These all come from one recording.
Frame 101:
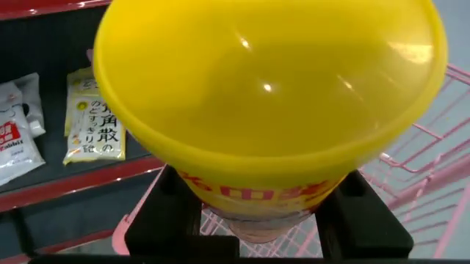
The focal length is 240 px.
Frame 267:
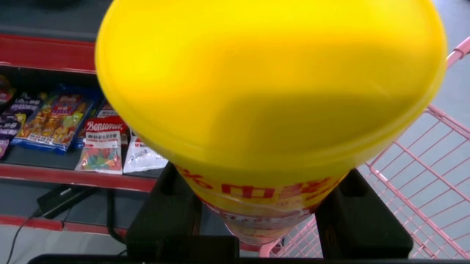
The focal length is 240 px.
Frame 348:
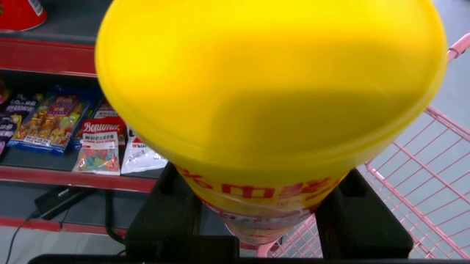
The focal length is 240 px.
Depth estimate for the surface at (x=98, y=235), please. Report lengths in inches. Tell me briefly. Approximately 39.8 in.
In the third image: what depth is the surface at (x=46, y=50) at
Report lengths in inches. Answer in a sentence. I'd estimate 12.0 in.
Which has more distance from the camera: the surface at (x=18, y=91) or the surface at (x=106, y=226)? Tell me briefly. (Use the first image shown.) Looks like the surface at (x=106, y=226).
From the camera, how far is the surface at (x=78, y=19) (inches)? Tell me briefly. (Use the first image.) Depth: 20.9 in.
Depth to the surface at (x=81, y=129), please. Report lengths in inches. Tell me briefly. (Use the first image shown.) Depth: 21.4 in.
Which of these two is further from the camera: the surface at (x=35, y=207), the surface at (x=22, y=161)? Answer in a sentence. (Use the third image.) The farther one is the surface at (x=35, y=207).
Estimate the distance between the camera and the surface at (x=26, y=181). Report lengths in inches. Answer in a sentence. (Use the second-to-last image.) The surface at (x=26, y=181) sits about 40.2 in away.
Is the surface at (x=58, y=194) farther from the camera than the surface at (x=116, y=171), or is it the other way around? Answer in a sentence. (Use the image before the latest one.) The farther one is the surface at (x=58, y=194).
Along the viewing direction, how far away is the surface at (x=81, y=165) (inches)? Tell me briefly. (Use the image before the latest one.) 26.0 in from the camera.
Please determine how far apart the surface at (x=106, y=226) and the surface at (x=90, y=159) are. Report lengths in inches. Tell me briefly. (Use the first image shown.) roughly 17.9 in
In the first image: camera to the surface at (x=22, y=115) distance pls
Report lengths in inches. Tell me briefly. 21.1 in from the camera.
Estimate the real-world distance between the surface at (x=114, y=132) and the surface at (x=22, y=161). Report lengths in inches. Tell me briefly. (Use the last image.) Close to 10.3 in.
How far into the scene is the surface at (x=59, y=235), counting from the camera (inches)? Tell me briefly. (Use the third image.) About 39.6 in.
